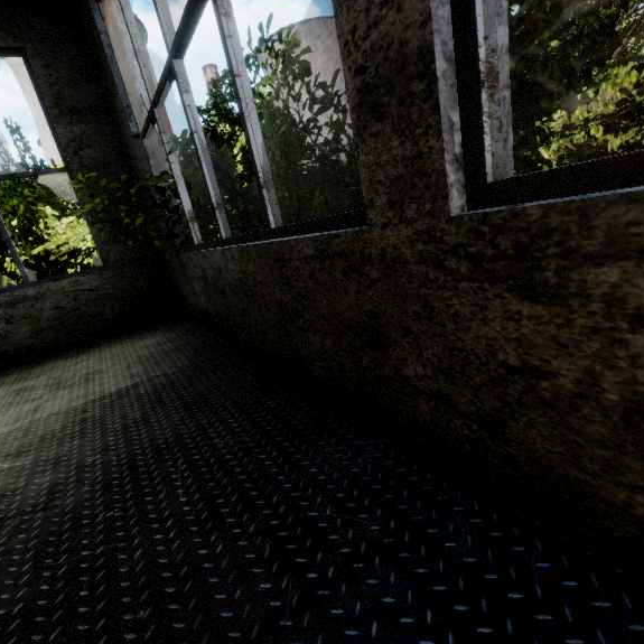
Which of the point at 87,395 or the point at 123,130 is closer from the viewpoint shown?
the point at 87,395

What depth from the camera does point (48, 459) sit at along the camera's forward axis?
2.02 m

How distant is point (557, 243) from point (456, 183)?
0.31 metres

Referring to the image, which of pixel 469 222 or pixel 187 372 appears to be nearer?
pixel 469 222

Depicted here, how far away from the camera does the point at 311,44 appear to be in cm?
7890

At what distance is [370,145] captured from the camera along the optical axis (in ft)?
3.77

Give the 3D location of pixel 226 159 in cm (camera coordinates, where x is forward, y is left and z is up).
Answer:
(431, 115, 194)

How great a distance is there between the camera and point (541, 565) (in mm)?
963

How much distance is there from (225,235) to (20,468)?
2002 millimetres

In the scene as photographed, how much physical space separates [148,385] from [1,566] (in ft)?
5.24

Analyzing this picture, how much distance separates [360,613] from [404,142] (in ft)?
4.22

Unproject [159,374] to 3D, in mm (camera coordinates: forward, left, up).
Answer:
(3044, 1411, -459)

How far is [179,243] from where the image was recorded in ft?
13.1

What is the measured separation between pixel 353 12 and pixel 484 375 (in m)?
1.11

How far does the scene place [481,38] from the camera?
87 centimetres

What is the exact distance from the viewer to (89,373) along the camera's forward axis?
3514 mm

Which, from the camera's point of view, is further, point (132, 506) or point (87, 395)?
point (87, 395)

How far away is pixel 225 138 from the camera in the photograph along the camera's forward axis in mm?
13750

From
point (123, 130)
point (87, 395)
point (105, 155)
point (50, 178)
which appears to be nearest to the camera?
point (87, 395)

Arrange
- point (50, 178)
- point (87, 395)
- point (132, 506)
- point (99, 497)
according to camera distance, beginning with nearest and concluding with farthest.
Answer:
1. point (132, 506)
2. point (99, 497)
3. point (87, 395)
4. point (50, 178)

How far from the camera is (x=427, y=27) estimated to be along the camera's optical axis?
883 millimetres

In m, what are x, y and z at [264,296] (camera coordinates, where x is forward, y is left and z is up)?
(2.30, 0.37, 0.16)

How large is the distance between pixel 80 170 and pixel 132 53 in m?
1.59
